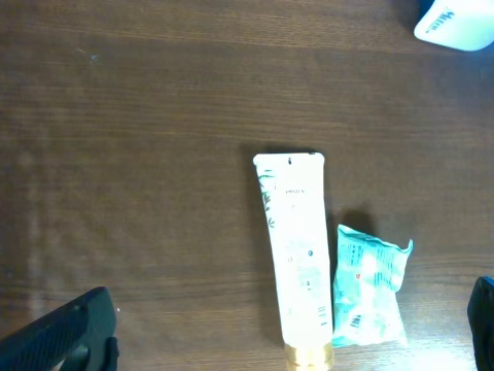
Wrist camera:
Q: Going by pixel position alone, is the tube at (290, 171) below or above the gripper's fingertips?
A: above
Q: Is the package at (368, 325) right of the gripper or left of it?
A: right
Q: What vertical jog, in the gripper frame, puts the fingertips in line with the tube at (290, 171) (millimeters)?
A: down: 65 millimeters
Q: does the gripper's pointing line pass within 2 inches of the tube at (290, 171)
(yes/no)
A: no
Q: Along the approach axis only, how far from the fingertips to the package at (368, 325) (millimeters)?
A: ~173 millimeters
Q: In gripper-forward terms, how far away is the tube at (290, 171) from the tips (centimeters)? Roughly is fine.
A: ~24 centimeters
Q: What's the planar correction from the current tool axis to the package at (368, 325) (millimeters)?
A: right: 87 millimeters; down: 206 millimeters
